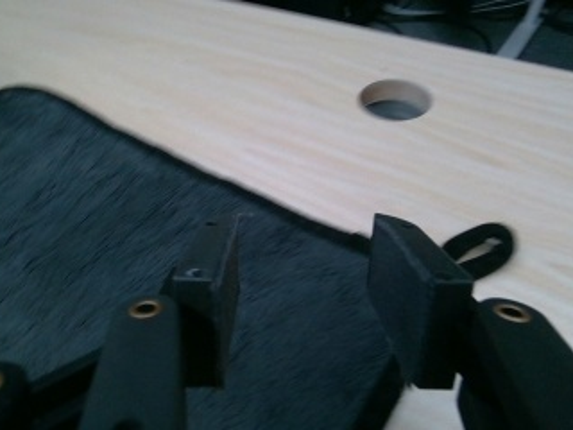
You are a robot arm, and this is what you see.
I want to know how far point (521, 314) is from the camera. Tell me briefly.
Roughly 0.069 m from the viewpoint.
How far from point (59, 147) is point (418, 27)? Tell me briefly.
~1.827 m
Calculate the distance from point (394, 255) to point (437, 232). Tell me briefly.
I get 0.129 m.
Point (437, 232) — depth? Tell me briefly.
Its depth is about 0.205 m.
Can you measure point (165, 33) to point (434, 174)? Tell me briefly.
Looks like 0.294 m.
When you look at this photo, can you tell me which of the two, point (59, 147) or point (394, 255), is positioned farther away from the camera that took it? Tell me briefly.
Point (59, 147) is more distant.
